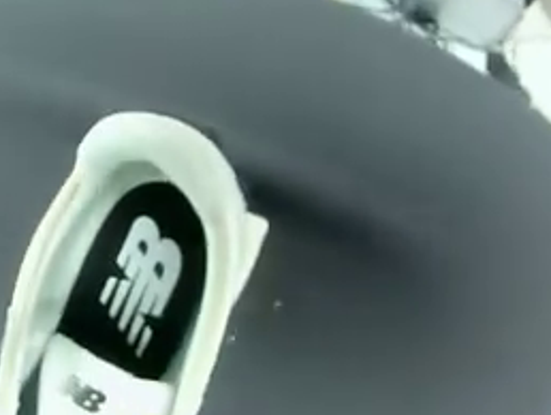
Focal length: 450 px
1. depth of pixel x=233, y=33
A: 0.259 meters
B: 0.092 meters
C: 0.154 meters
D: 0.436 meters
A
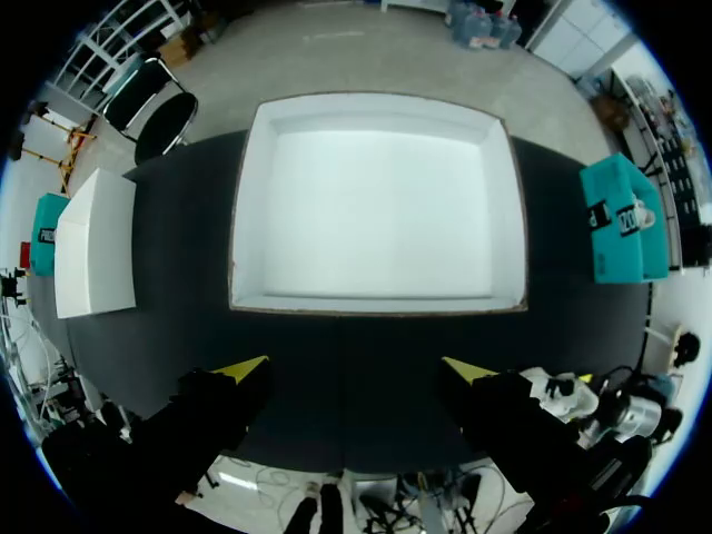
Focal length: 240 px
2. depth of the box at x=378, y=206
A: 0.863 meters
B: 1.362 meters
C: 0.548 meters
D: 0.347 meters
D
